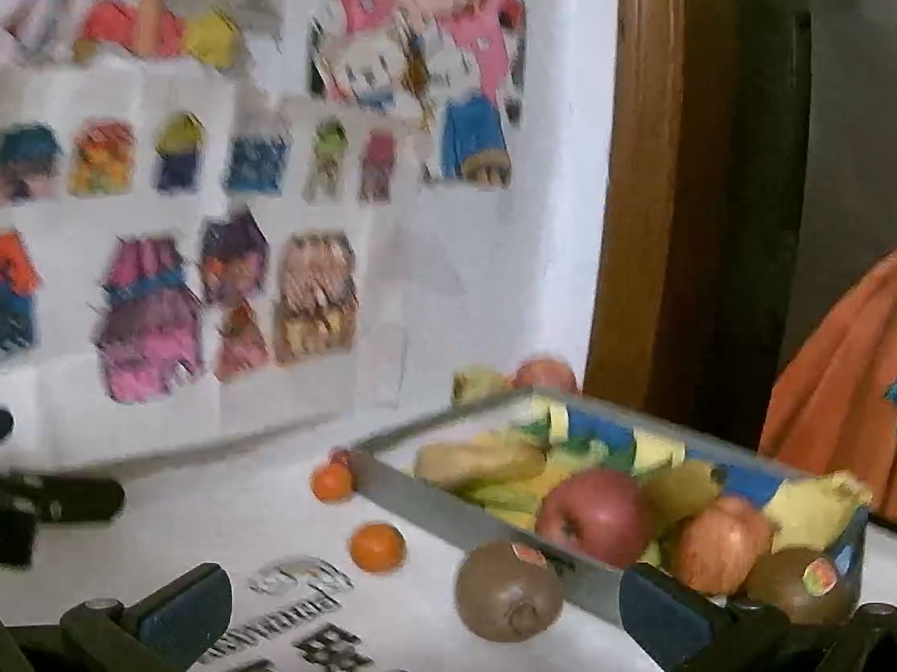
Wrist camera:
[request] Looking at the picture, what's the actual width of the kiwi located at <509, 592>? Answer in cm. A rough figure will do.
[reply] 6
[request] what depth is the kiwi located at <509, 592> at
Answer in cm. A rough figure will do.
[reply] 29
